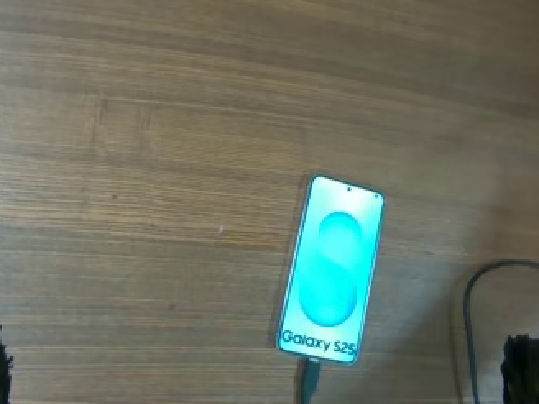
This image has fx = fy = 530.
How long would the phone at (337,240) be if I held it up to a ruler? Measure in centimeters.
approximately 14.5 cm
